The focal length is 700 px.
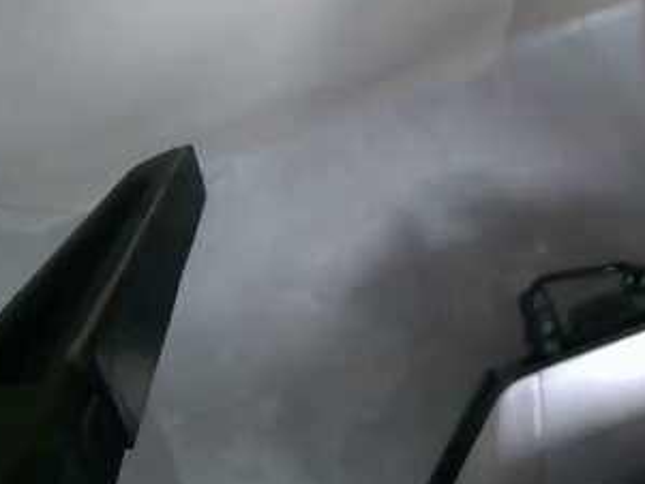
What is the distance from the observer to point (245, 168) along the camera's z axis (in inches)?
29.03

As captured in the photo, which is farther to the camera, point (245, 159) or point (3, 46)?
point (245, 159)

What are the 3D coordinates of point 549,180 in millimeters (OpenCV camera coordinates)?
(235, -63, 695)

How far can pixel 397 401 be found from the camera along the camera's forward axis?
73.1 centimetres

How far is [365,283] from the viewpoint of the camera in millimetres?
729

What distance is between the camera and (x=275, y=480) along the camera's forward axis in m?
0.756

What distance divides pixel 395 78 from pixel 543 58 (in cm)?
23.7

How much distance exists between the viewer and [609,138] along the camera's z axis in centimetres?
68.5

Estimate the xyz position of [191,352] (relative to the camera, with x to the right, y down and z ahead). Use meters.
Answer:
(-0.133, 0.114, 0.756)

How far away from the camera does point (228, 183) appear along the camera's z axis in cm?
74.0

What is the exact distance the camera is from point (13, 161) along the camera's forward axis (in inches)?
17.68

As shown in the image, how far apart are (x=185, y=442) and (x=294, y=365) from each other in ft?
0.461

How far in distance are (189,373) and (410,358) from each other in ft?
0.757

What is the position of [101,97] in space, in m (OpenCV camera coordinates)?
(-0.117, -0.078, 0.387)

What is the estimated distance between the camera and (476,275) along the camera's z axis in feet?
2.326

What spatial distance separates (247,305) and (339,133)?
202mm

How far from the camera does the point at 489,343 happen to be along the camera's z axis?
70.8 centimetres

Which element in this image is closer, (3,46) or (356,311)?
(3,46)

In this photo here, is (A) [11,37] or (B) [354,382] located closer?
(A) [11,37]

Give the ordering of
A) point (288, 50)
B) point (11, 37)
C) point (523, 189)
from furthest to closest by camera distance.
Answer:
1. point (523, 189)
2. point (288, 50)
3. point (11, 37)

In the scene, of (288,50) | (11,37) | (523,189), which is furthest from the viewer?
(523,189)

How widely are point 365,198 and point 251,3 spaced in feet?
1.352

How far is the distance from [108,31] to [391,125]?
1.443 ft
